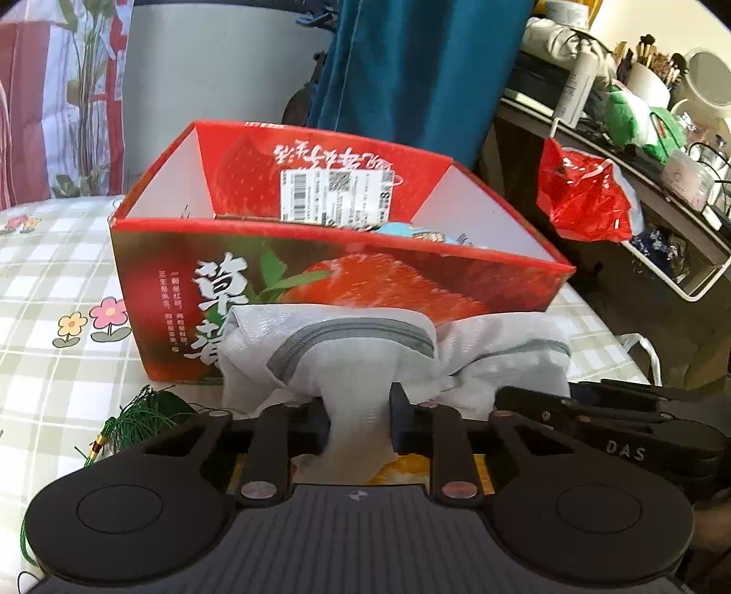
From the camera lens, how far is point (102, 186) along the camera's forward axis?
0.672m

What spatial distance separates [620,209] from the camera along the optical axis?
35.0 centimetres

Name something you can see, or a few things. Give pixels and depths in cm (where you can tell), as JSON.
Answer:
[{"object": "teal curtain", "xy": [411, 69], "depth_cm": 40.6}, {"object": "grey zipper", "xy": [350, 329], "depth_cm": 13.6}, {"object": "green tasselled cord", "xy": [142, 411]}, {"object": "red plastic bag", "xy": [585, 197], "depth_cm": 37.5}, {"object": "red strawberry-print cardboard box", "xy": [320, 274], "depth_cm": 17.8}]

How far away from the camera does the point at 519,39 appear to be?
35.5 centimetres

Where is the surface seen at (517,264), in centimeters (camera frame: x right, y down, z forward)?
(10.4, -2.9, 20.6)

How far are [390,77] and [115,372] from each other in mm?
494

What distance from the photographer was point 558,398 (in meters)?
0.154

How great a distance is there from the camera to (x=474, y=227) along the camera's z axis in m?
0.329

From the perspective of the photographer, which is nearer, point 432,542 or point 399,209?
point 432,542

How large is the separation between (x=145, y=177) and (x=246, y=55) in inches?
72.69

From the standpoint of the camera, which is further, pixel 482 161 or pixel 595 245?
pixel 595 245

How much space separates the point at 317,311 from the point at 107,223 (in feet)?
1.199

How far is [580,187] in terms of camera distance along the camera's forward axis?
1.203 ft

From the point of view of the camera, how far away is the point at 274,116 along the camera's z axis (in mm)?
1741

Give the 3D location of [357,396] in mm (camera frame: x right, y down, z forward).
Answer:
(-1, 32, 119)

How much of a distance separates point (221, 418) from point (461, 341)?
142 millimetres

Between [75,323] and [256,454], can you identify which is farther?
[75,323]

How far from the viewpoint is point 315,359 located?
0.126m
